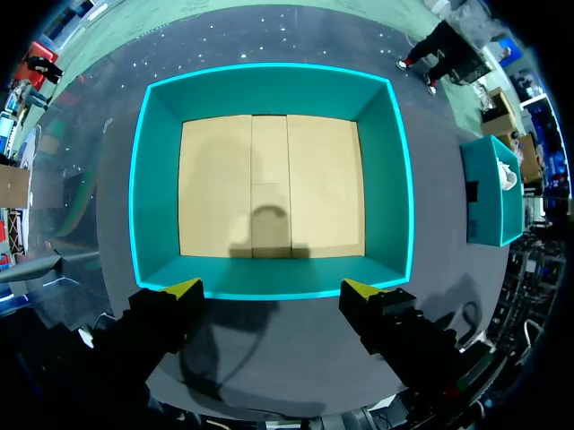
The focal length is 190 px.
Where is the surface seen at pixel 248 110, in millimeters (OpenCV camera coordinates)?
(-58, -192, 311)

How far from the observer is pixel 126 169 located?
1.054 ft

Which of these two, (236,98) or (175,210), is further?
(175,210)

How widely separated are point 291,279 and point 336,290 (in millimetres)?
64

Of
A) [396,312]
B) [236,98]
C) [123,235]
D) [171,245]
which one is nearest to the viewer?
[396,312]

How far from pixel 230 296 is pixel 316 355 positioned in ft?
1.01

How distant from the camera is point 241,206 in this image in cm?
32.9

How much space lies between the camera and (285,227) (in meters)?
0.33

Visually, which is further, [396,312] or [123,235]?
[123,235]

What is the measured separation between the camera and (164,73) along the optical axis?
12.45 inches

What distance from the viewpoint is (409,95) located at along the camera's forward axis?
1.119 feet

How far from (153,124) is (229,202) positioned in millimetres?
191

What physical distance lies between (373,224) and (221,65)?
0.47m

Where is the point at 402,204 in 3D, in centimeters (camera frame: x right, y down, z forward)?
(16.7, -1.3, 22.2)

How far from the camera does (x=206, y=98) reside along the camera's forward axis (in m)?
0.26

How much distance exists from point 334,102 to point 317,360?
0.55 m

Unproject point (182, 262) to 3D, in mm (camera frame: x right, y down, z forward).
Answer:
(-166, 83, 285)

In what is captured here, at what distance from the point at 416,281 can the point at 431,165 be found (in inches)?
11.38

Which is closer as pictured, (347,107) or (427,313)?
(347,107)

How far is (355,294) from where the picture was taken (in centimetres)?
8.7

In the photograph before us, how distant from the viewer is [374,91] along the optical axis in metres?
0.23

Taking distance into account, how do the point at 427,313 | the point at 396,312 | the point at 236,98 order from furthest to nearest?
the point at 427,313, the point at 236,98, the point at 396,312

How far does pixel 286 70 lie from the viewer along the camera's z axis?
206mm
